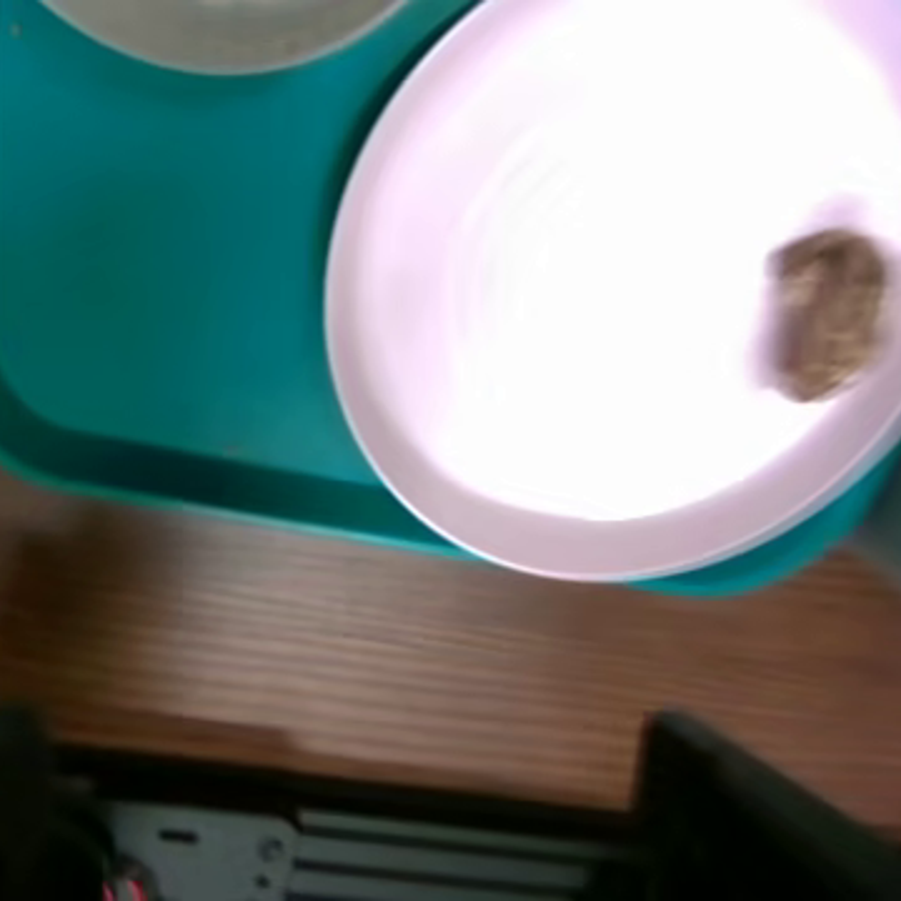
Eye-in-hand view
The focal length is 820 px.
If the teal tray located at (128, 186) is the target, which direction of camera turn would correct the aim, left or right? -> Left
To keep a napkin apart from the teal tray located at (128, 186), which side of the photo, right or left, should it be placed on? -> Right
